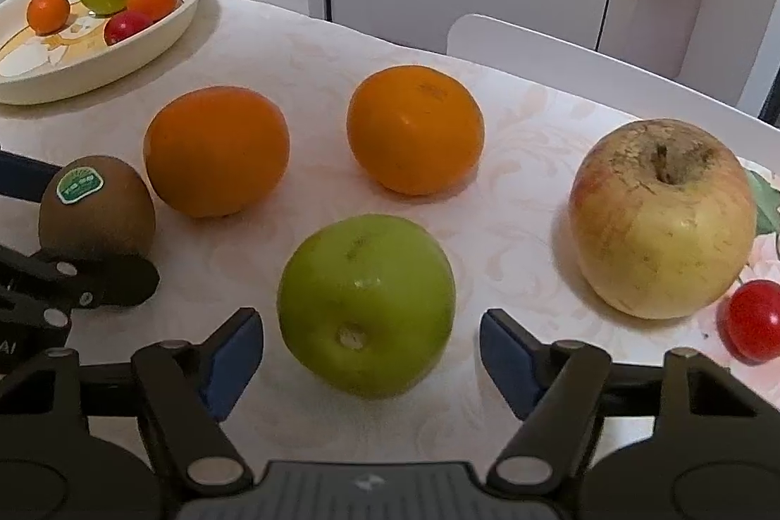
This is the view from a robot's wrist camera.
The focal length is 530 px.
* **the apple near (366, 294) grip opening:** 2.0 inches.
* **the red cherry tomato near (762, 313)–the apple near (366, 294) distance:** 5.9 inches.
